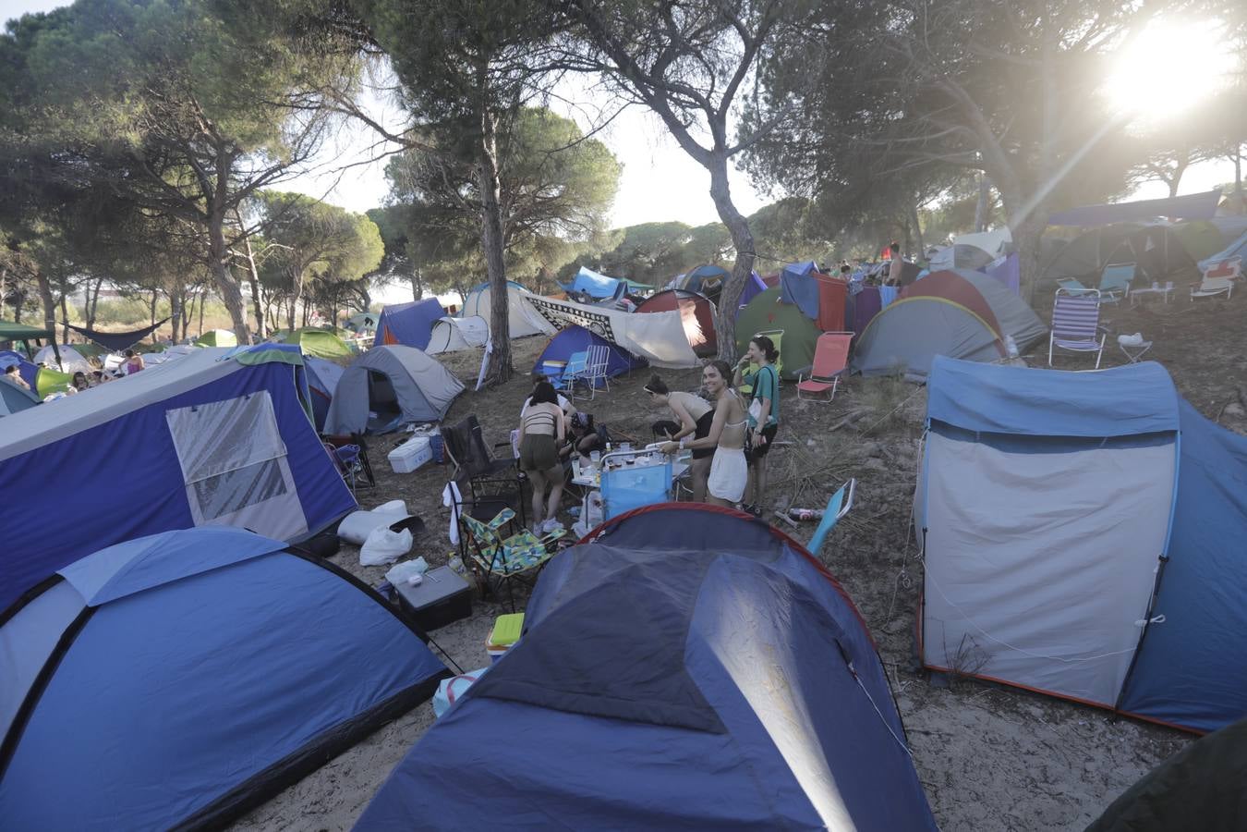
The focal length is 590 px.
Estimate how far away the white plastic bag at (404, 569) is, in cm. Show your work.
Endpoints: (385, 579), (428, 566)
Actual span: about 35.9 cm
Apparent span = sqrt((428 - 385)^2 + (579 - 566)^2) = 45 px
Distance from the camera = focal length * actual span / apparent span = 590 * 35.9 / 45 = 470.7 cm
